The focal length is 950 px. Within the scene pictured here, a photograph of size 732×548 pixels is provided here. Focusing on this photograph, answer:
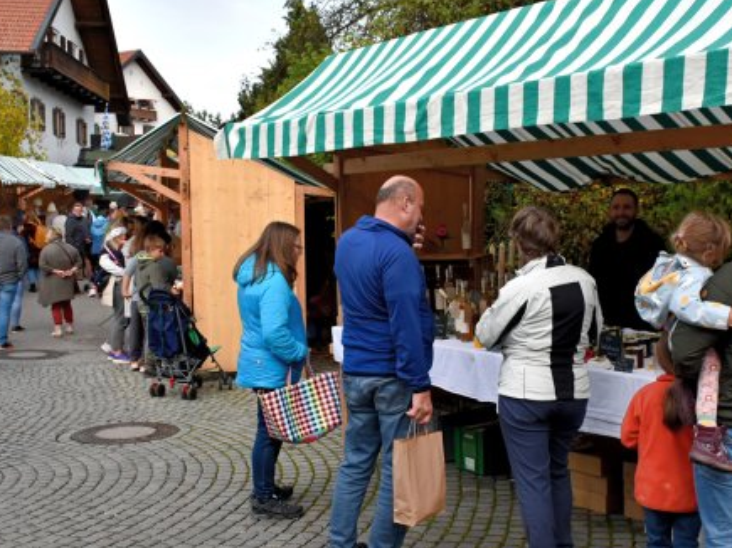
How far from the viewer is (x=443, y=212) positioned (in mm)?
8568

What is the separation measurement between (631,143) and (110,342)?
347 inches

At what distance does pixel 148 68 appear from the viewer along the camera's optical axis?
63473 millimetres

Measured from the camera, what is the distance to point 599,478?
5534 millimetres

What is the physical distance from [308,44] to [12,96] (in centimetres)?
1231

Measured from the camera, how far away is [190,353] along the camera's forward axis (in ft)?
31.6

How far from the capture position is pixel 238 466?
698 centimetres

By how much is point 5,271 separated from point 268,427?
812 centimetres

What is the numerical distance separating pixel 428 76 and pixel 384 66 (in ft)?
3.52

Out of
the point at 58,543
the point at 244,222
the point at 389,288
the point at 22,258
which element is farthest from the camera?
the point at 22,258

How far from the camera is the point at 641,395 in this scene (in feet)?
13.2

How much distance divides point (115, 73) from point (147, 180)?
36170mm

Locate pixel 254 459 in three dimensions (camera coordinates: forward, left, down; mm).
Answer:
(5731, 666, 1122)

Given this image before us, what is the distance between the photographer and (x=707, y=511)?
3.45m

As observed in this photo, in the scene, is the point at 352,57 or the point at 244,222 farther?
the point at 244,222

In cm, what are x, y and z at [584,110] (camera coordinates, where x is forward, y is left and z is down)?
(433, -101, -75)

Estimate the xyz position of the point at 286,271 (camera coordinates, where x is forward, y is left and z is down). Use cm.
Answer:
(549, 45, -1)

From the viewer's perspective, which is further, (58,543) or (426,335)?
(58,543)

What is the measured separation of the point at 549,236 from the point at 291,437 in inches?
75.4

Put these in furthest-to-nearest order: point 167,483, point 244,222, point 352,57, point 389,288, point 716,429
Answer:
point 244,222, point 352,57, point 167,483, point 389,288, point 716,429

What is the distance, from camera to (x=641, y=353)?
5.24 m

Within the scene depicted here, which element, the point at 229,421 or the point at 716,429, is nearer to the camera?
the point at 716,429

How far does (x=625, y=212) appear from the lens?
6.89 meters
